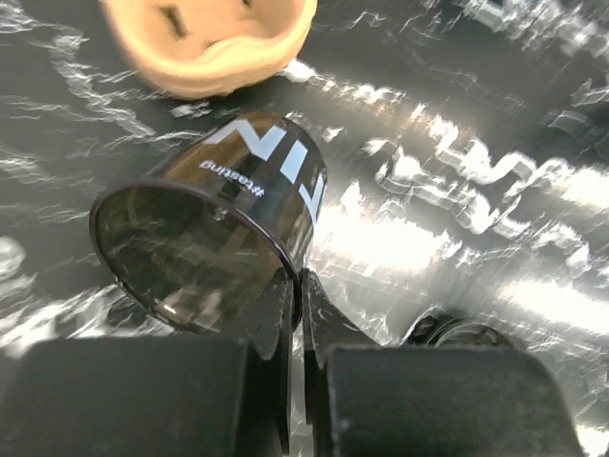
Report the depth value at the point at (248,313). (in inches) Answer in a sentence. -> From where the picture was taken, the point at (248,313) is about 3.7 inches away.
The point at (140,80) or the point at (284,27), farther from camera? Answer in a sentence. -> Of the point at (140,80) and the point at (284,27), the more remote from the camera is the point at (140,80).
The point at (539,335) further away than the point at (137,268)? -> Yes.
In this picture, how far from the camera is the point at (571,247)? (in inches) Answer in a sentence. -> The z-distance from the camera to the point at (571,247) is 12.3 inches.
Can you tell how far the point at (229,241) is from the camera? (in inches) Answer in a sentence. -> The range from the camera to the point at (229,241) is 8.1 inches.
